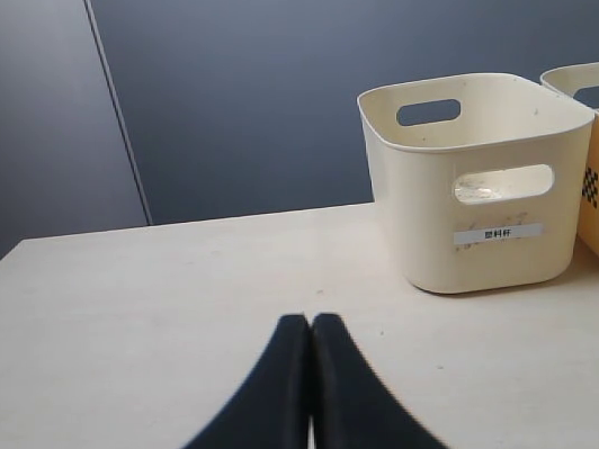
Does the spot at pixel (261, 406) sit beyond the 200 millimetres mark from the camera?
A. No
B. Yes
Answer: A
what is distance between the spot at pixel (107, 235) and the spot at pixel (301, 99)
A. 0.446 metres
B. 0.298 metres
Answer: A
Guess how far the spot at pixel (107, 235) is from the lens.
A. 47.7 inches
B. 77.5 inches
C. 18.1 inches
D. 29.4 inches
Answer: D
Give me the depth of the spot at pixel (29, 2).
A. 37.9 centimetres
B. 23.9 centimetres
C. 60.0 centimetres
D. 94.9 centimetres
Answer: D
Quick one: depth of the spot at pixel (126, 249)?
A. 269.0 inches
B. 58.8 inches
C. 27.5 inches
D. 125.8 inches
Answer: C
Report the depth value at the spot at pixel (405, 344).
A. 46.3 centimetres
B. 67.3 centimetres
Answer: A
